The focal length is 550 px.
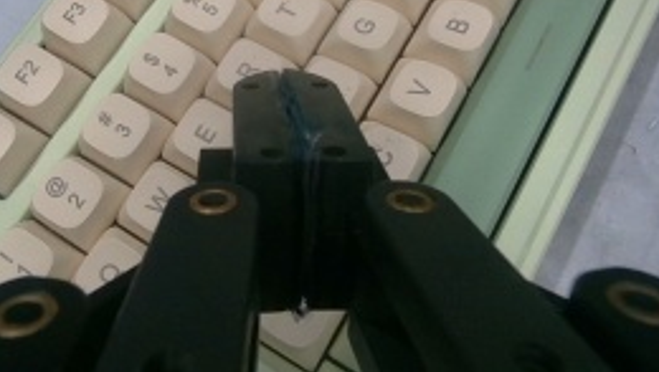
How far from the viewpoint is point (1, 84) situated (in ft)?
0.398

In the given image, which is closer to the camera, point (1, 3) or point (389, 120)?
point (389, 120)

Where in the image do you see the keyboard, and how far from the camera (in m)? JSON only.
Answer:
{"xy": [424, 16], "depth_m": 0.140}

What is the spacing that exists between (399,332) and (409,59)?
0.074 metres

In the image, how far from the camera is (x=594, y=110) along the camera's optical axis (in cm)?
13.5

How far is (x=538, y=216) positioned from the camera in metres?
0.127

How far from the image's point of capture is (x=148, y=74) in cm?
12.6

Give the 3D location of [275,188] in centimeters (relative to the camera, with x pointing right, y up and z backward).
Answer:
(-0.8, 0.0, -8.3)

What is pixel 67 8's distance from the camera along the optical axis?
0.128m

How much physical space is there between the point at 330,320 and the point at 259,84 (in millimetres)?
49

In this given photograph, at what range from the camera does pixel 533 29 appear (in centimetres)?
13.3

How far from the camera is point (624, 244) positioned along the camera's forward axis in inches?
5.73

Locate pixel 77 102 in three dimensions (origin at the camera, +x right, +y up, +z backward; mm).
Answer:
(-64, 21, -131)

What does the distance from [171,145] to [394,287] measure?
72mm

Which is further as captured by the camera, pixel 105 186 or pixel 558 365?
pixel 105 186

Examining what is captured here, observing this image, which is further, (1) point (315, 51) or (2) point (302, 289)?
(1) point (315, 51)

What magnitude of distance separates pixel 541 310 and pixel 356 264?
0.031 meters

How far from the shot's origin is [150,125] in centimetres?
12.3
